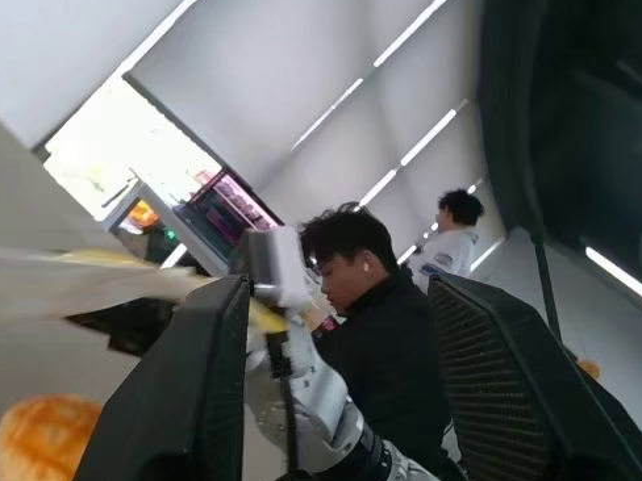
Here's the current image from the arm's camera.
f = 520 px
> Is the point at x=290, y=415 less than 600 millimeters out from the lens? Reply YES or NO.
YES.
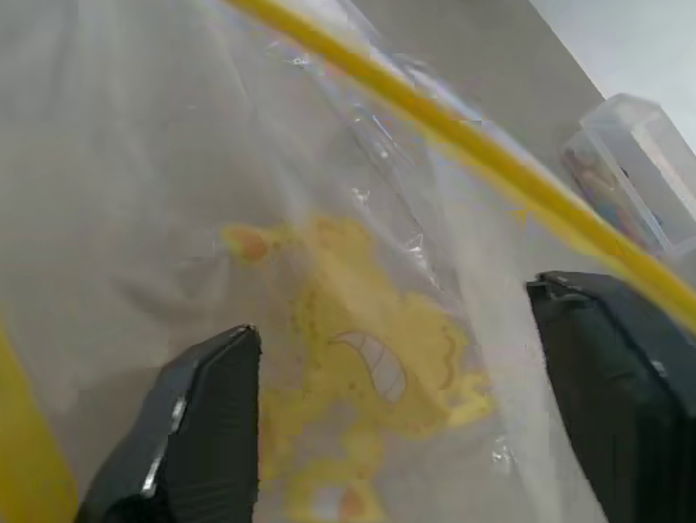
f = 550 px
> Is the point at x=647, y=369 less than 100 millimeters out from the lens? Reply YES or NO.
YES.
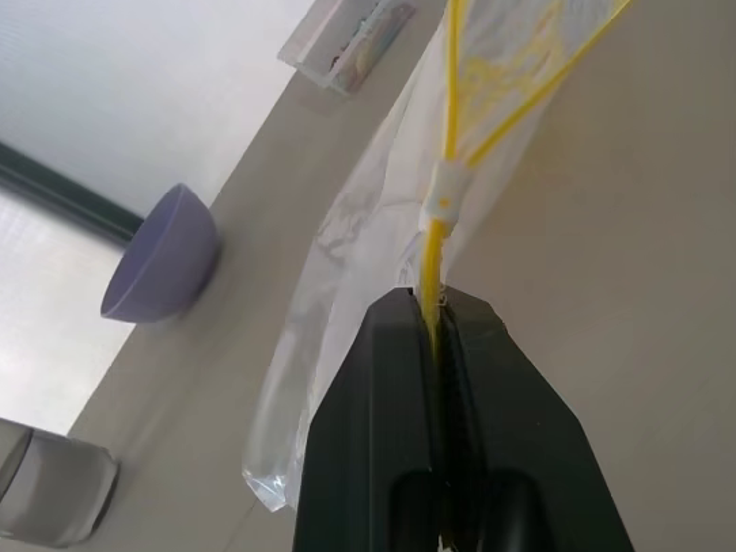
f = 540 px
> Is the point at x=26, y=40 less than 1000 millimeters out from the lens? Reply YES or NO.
YES.
